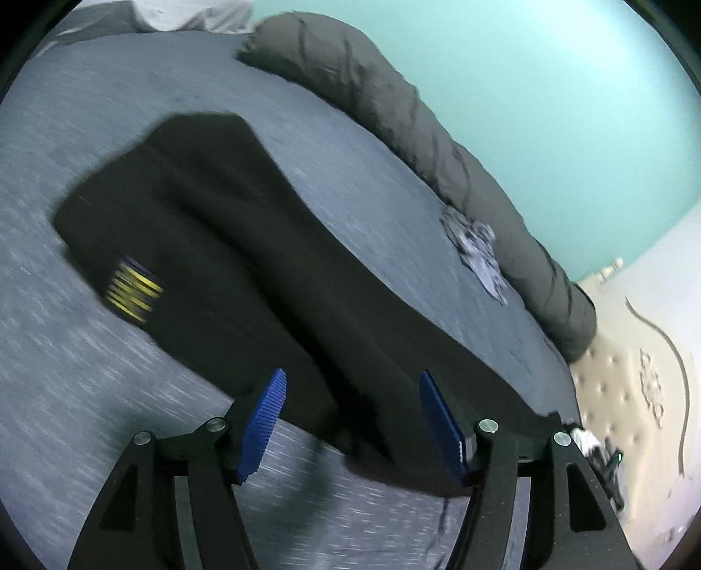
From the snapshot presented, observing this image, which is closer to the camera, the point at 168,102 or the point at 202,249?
the point at 202,249

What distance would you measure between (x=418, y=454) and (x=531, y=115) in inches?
46.78

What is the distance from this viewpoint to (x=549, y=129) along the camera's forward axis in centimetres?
70.5

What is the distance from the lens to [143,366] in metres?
0.122

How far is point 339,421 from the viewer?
0.606 feet

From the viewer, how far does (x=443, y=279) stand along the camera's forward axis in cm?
46.9

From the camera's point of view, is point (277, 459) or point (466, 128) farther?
point (466, 128)

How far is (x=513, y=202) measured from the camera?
949mm

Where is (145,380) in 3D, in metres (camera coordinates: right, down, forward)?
(-0.120, 0.047, 0.119)

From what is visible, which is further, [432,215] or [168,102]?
[432,215]

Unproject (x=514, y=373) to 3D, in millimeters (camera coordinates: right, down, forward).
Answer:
(371, 166, 519)

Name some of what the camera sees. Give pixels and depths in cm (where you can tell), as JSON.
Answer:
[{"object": "grey bedspread", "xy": [87, 372]}, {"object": "black trousers", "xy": [228, 245], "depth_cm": 15.7}]

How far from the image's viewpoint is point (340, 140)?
0.492m

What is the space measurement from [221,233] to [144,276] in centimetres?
5.7

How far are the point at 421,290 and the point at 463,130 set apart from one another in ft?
2.722

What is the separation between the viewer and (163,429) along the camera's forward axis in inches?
4.52

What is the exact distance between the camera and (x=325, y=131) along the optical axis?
474 millimetres

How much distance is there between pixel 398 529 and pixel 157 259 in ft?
0.937
